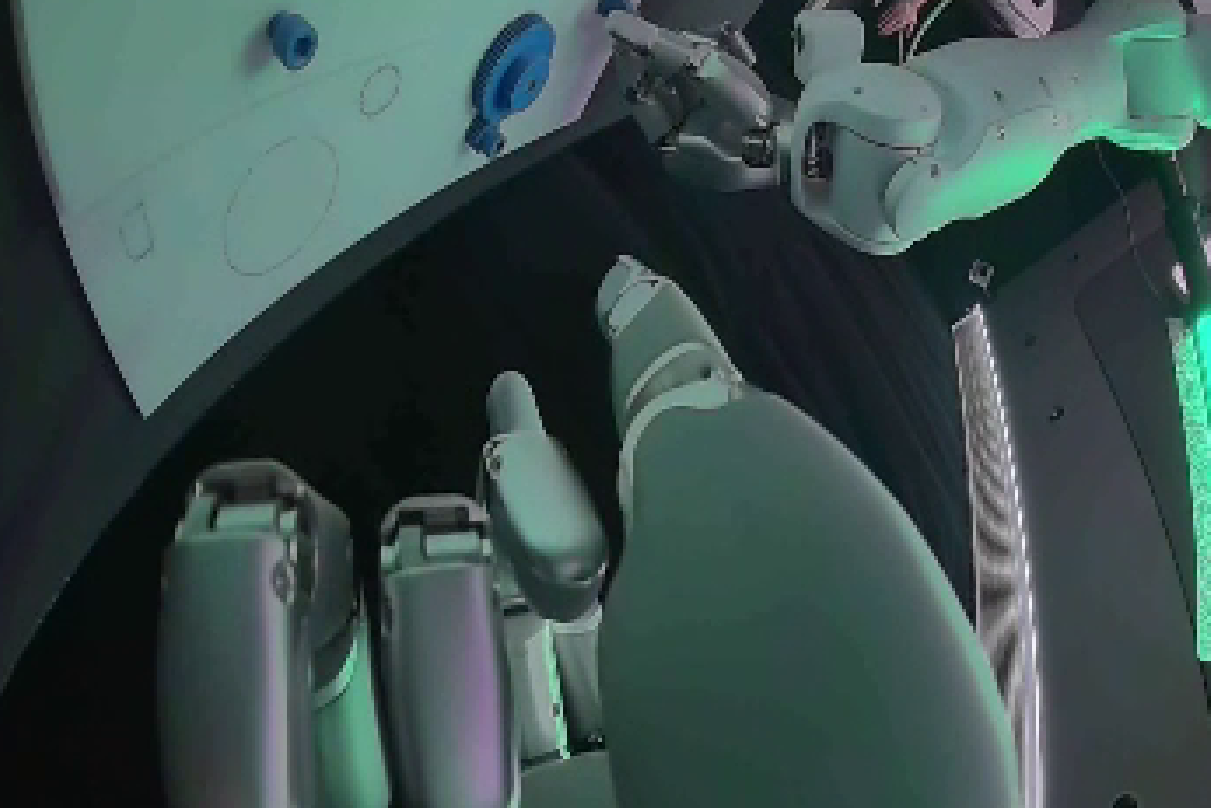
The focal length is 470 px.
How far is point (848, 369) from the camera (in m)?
1.218
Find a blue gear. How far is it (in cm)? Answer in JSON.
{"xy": [512, 71], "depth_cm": 23.2}
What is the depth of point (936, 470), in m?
1.444
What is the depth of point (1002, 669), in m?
1.111
